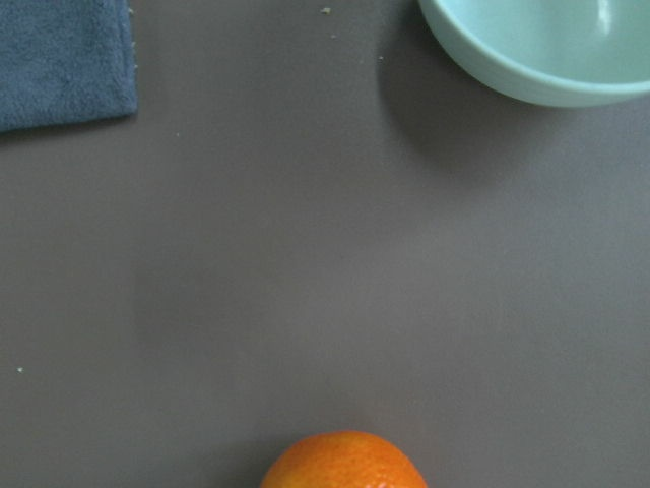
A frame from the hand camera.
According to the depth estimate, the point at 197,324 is 0.215 meters from the camera.
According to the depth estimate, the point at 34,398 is 0.215 meters from the camera.
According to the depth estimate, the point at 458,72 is 0.221 meters from the camera.
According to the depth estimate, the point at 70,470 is 0.211 meters from the camera.
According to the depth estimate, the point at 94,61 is 0.220 meters from the camera.
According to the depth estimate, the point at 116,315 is 0.217 meters from the camera.
